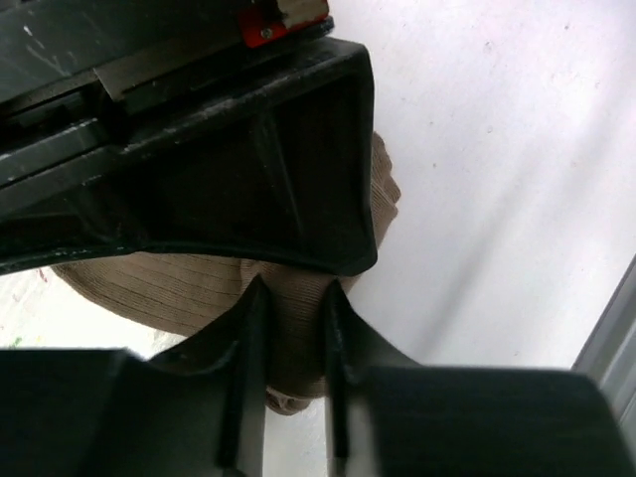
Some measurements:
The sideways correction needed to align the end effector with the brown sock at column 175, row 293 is 5 centimetres to the left.
